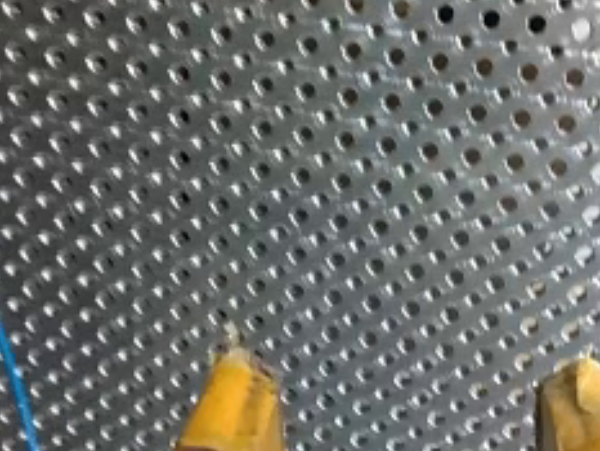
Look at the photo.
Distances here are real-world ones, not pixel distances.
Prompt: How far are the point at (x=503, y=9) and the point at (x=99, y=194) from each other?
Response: About 21.6 cm

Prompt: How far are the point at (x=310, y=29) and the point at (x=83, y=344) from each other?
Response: About 20.9 cm

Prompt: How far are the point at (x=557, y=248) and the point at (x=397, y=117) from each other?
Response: About 9.8 cm

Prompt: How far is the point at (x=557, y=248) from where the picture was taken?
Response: About 35.9 cm

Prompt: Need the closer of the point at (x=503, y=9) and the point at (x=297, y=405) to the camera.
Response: The point at (x=503, y=9)

